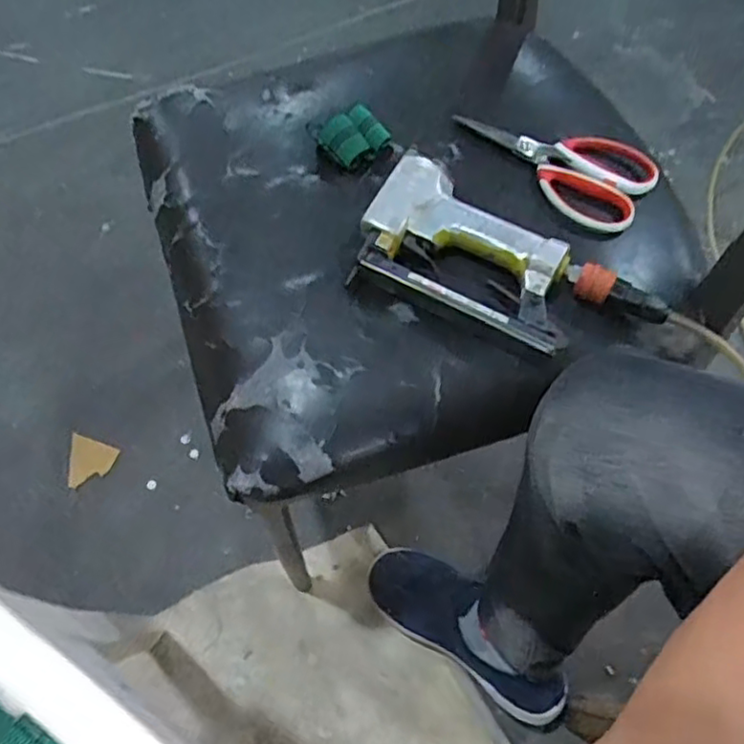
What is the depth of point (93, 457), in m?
0.980
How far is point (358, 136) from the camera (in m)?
0.601
